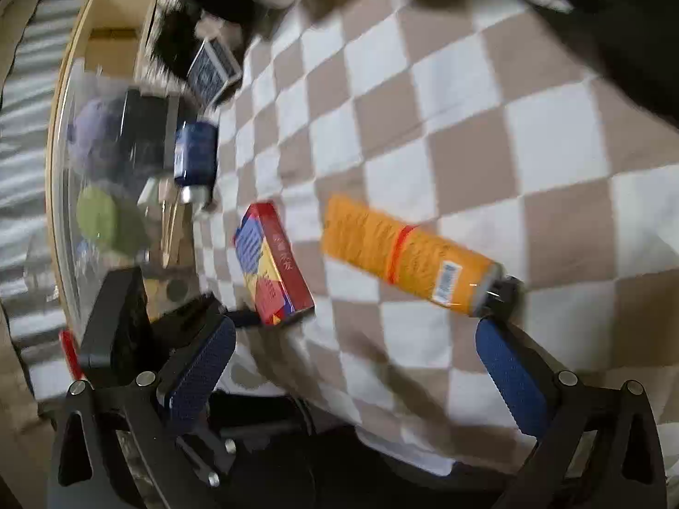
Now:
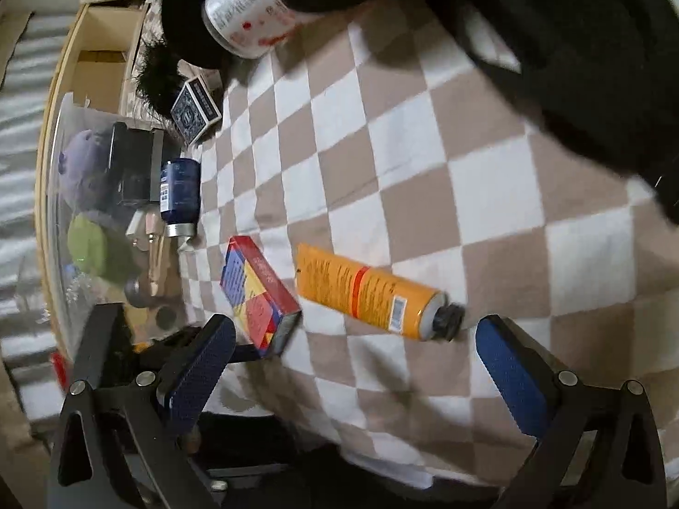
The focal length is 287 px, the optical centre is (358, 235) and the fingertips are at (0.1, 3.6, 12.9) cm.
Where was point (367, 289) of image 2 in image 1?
[410, 252]
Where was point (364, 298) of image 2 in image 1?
[405, 261]
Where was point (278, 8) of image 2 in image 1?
out of view
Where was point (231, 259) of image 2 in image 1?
[247, 227]
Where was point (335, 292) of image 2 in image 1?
[369, 252]
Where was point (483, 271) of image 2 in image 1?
[545, 224]
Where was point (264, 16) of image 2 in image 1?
out of view
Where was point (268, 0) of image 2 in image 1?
out of view
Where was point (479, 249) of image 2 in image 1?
[540, 199]
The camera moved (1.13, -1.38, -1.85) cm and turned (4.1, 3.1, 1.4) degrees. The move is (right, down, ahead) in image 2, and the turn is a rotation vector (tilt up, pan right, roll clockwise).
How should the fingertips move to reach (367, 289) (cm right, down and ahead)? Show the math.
In image 1: (410, 252)
Lens distortion: small
Corrected for the turn = (410, 252) rotated by (-4.1, -3.1, -1.4) degrees = (395, 271)
Parallax in x = 395 − 367 = 28 px
Pixels from centre = 395 − 358 = 37 px
Depth = (focal length × move right − pixels from centre × move ahead) ÷ parallax = (287 × 1.13 − 37 × (-1.85)) ÷ 28 = (324.31 − (-68.45)) ÷ 28 = 392.76 ÷ 28 = 14.0 cm
Right of the camera = (x − centre x) × depth ÷ focal length = (367 − 358) × 14.0 ÷ 287 = 0.4 cm
Down from the camera = (y − centre y) × depth ÷ focal length = (289 − 235) × 14.0 ÷ 287 = 2.6 cm
Offset = (right, down, depth) − fingertips = (0.4, 2.6, 14.0) − (0.1, 3.6, 12.9) = (0.3, -1.0, 1.1) cm
Between the fingers? maybe
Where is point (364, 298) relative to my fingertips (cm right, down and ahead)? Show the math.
In image 1: (405, 261)
Lens distortion: small
Corrected for the turn = (405, 261) rotated by (-4.1, -3.1, -1.4) degrees = (390, 281)
Parallax in x = 390 − 364 = 26 px
Pixels from centre = 390 − 358 = 32 px
Depth = (focal length × move right − pixels from centre × move ahead) ÷ parallax = (287 × 1.13 − 32 × (-1.85)) ÷ 26 = (324.31 − (-59.2)) ÷ 26 = 383.51 ÷ 26 = 14.8 cm
Right of the camera = (x − centre x) × depth ÷ focal length = (364 − 358) × 14.8 ÷ 287 = 0.3 cm
Down from the camera = (y − centre y) × depth ÷ focal length = (298 − 235) × 14.8 ÷ 287 = 3.2 cm
Offset = (right, down, depth) − fingertips = (0.3, 3.2, 14.8) − (0.1, 3.6, 12.9) = (0.2, -0.4, 1.9) cm
Between the fingers? no
